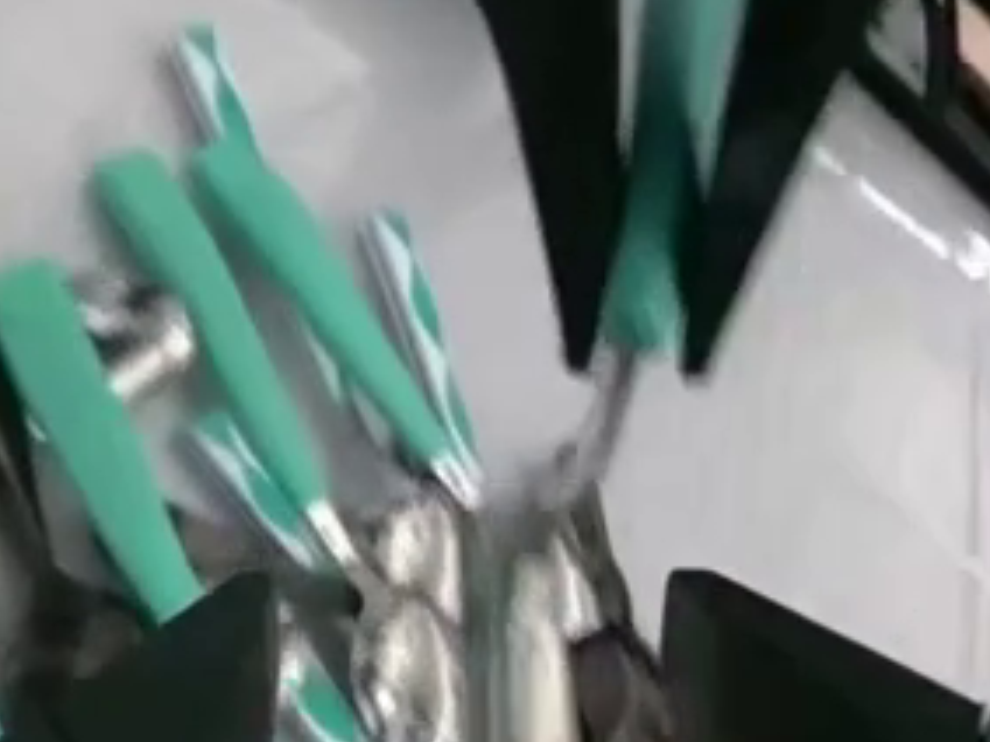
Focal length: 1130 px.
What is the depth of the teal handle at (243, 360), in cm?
30.3
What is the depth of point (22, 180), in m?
0.295
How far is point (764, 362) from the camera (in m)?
0.450
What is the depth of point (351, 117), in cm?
37.1
